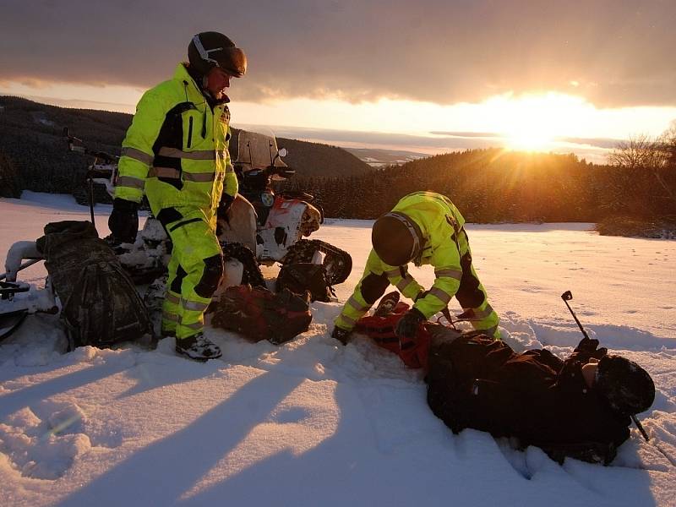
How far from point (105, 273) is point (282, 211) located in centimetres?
232

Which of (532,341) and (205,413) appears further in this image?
(532,341)

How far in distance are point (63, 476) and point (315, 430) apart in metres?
1.02

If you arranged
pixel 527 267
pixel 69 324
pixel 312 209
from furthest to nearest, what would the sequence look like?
pixel 527 267 > pixel 312 209 > pixel 69 324

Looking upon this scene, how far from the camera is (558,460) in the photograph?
205 cm

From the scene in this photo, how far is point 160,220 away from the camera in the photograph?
307 centimetres

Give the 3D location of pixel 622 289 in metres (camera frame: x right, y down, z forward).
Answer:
(3.36, 0.42, 5.26)

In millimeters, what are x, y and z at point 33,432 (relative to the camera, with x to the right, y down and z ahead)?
(-1319, 774, 1931)

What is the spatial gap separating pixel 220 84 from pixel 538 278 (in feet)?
15.8

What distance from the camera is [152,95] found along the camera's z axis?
2.83 m

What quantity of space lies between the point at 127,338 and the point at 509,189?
73.9 ft

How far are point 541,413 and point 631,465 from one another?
17.6 inches

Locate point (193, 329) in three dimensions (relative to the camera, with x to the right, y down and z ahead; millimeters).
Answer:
(-961, 507, 2957)

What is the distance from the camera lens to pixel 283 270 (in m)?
4.51

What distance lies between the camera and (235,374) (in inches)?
102

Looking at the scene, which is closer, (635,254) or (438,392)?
(438,392)

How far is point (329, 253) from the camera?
17.1ft

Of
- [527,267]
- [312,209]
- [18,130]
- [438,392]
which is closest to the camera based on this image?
[438,392]

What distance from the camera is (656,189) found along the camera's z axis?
17.5m

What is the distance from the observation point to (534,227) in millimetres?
17984

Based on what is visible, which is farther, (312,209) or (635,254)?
(635,254)

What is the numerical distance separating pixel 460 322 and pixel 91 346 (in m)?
2.76

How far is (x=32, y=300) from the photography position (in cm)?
292
